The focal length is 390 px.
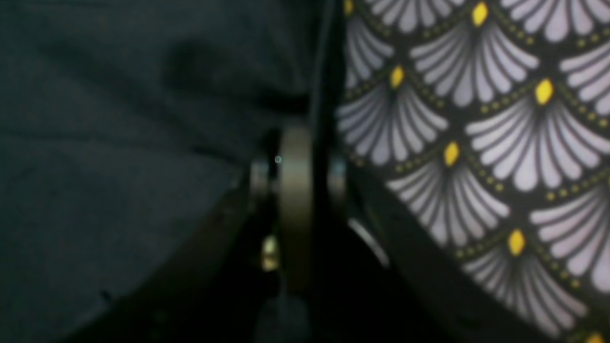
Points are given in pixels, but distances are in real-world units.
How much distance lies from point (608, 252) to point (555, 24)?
0.06m

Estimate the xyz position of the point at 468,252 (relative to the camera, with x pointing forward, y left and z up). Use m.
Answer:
(0.100, -0.043, -0.021)

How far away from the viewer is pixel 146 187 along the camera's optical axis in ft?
0.46

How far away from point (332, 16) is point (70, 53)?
0.354 ft

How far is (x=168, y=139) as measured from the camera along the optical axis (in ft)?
0.46

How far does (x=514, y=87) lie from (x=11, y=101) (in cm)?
18.7

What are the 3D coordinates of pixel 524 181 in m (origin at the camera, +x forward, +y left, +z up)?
(0.098, -0.056, -0.003)

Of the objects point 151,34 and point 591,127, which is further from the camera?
point 151,34

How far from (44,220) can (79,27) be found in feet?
0.25

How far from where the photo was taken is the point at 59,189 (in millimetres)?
151

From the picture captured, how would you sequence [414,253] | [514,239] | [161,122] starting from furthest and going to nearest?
[161,122] > [514,239] > [414,253]

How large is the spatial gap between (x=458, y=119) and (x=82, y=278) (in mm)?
139

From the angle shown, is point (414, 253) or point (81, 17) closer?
point (414, 253)

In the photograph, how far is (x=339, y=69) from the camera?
0.399ft

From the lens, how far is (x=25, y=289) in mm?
150

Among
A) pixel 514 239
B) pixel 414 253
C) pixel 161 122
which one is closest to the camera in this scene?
pixel 414 253

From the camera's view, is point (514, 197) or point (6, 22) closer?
point (514, 197)

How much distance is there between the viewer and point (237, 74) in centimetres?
13.3

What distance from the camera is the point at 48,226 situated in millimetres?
151

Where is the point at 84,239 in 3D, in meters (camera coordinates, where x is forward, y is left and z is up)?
(0.146, 0.081, -0.025)

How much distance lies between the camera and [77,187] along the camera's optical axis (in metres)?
0.15

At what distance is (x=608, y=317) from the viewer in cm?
8.7
